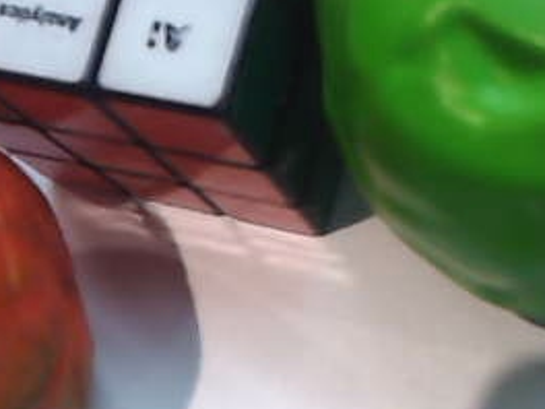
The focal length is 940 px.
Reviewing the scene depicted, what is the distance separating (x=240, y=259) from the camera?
0.170 meters

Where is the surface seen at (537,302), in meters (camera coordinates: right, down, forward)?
(0.033, 0.012, 0.119)

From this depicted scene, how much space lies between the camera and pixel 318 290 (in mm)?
165

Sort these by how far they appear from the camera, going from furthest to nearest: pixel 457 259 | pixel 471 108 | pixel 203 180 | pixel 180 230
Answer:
pixel 180 230
pixel 203 180
pixel 457 259
pixel 471 108

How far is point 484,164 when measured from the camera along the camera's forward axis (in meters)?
0.098

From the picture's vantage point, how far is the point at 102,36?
0.392 ft

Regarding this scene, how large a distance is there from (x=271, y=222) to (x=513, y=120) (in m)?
0.075

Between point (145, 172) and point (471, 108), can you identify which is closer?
point (471, 108)

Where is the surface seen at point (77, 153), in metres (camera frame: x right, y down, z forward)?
(-0.031, -0.008, 0.151)

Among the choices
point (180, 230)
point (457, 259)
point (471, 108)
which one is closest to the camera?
point (471, 108)

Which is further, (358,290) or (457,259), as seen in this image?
(358,290)

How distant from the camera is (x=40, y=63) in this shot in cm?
12.1

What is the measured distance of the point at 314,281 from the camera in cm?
16.5

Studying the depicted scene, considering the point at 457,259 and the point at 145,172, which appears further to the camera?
the point at 145,172

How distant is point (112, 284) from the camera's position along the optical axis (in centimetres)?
17.5

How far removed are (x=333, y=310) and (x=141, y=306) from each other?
0.036 meters

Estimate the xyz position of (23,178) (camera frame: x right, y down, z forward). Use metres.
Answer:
(-0.037, -0.004, 0.139)

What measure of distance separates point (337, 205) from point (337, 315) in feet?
0.063

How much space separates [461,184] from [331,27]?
0.024 m

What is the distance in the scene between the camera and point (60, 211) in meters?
0.182

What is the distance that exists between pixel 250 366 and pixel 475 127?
81 millimetres

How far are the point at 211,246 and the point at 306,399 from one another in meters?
0.033

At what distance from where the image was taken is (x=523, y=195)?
0.098m
